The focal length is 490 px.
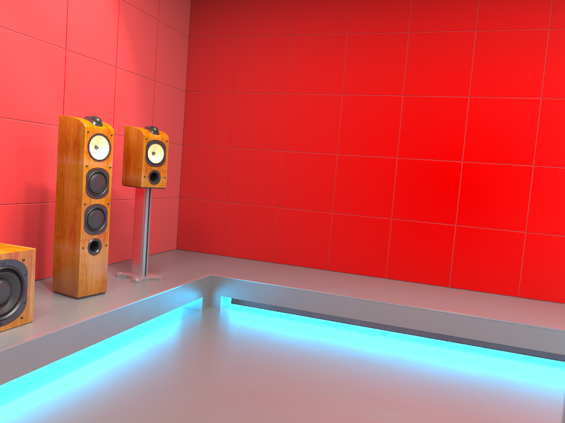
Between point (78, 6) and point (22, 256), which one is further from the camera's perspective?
point (78, 6)

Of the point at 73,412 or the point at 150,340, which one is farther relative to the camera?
the point at 150,340

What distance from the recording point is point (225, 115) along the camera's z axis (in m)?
4.46

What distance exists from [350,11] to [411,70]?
2.37ft

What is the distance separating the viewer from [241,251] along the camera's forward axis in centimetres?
448

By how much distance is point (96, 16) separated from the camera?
11.2ft

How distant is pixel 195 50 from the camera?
179 inches

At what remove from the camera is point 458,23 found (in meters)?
3.77

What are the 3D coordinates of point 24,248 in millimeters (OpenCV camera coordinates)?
(-1223, 174, 2321)

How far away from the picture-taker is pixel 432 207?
154 inches

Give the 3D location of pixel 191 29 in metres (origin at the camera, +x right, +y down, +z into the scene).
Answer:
(-0.84, -1.69, 4.54)

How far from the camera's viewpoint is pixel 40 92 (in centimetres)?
302

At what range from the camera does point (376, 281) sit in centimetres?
391

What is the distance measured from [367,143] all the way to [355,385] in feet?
7.04

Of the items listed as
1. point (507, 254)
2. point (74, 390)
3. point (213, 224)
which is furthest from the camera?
point (213, 224)

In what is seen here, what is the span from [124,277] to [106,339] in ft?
1.94

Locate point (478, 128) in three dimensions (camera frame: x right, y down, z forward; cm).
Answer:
(151, -64, 376)

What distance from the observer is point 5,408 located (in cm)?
203

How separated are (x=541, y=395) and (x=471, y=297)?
108cm

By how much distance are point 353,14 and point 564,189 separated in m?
2.13

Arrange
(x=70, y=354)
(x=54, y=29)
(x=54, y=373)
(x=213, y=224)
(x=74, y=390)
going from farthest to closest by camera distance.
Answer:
(x=213, y=224) > (x=54, y=29) > (x=70, y=354) > (x=54, y=373) > (x=74, y=390)

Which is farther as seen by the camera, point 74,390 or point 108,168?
point 108,168

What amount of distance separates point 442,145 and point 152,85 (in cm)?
242
